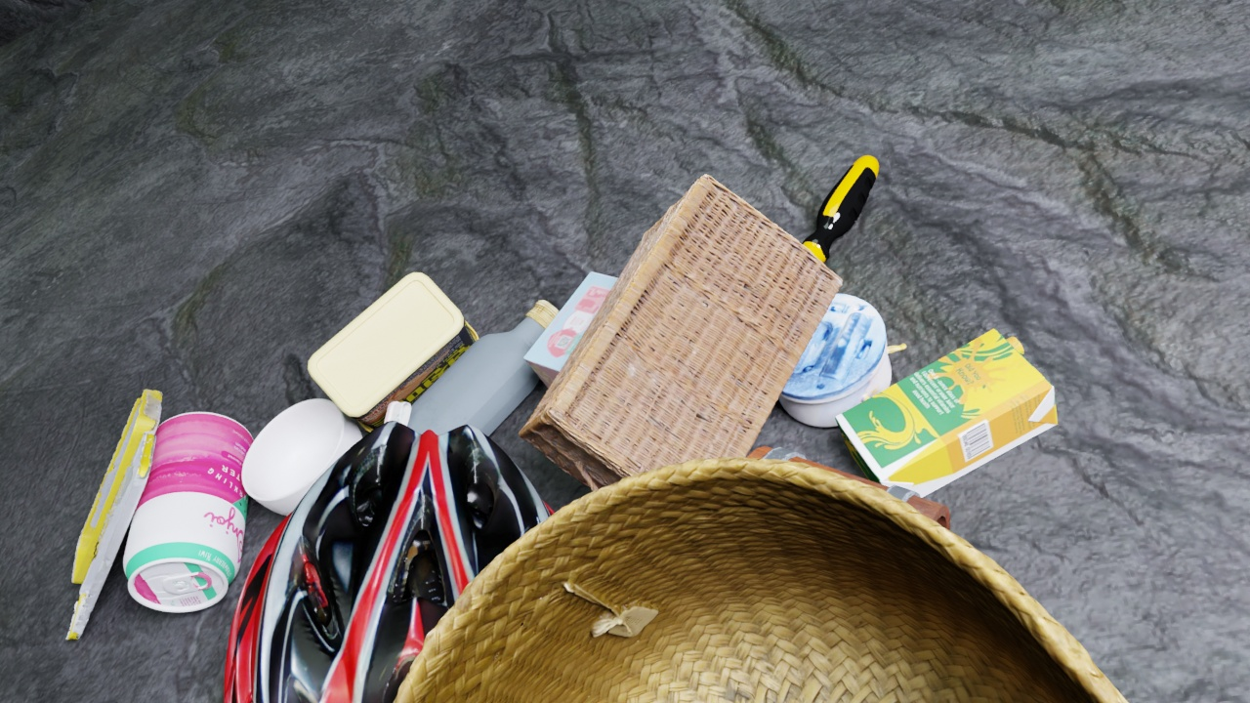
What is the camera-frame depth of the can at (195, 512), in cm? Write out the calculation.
Edge pixels: (211, 412), (171, 613)
True size across the view ≈ 17.9 cm
Size in pixels = √((211 - 171)² + (613 - 412)²) = 205 px
Focal length ≈ 900 px
Distance = focal length · true size / size in pixels = 900 · 17.9 / 205 = 78.6 cm
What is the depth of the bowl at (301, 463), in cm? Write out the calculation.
Edge pixels: (337, 406), (250, 497)
True size across the view ≈ 10.9 cm
Size in pixels = √((337 - 250)² + (497 - 406)²) = 126 px
Distance = focal length · true size / size in pixels = 900 · 10.9 / 126 = 77.9 cm
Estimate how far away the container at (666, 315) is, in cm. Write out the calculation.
Edge pixels: (766, 218), (593, 490)
True size across the view ≈ 20.7 cm
Size in pixels = √((766 - 593)² + (490 - 218)²) = 322 px
Distance = focal length · true size / size in pixels = 900 · 20.7 / 322 = 57.9 cm
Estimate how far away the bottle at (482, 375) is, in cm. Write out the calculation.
Edge pixels: (418, 431), (548, 301)
True size across the view ≈ 15.6 cm
Size in pixels = √((548 - 418)² + (431 - 301)²) = 184 px
Distance = focal length · true size / size in pixels = 900 · 15.6 / 184 = 76.3 cm
